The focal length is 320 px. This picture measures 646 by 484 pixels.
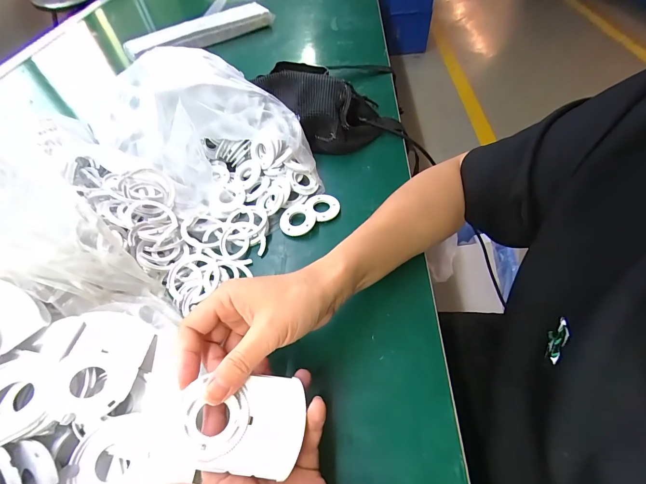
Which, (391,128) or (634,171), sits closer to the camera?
(634,171)

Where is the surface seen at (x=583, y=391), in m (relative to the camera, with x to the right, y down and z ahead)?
(0.178, 0.102, 0.216)

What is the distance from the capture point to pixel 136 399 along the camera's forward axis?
255mm

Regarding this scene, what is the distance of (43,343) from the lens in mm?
259

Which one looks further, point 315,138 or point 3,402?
point 315,138

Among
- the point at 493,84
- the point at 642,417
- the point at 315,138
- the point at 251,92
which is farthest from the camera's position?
the point at 315,138

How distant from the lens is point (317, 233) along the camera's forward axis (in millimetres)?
385

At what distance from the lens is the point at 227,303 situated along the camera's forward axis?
0.235 m

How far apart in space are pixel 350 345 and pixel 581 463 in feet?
0.579

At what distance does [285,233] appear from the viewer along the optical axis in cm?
38.6

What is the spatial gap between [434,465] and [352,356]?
9.9 cm

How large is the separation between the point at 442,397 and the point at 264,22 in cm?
107.9

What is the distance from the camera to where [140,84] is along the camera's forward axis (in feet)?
1.480

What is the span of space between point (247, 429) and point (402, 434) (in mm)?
123

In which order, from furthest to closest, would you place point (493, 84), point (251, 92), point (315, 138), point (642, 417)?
point (315, 138), point (251, 92), point (493, 84), point (642, 417)

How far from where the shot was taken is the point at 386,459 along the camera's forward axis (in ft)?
0.787

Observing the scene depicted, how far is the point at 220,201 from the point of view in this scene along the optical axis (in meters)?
0.411

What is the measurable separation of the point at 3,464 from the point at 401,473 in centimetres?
26.5

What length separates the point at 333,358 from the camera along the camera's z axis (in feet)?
0.936

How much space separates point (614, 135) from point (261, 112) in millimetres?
365

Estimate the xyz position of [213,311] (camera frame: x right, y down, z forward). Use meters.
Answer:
(-0.081, 0.051, 0.233)

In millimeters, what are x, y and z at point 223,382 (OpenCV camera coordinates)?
(-65, 92, 207)

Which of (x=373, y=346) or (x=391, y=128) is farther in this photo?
(x=391, y=128)
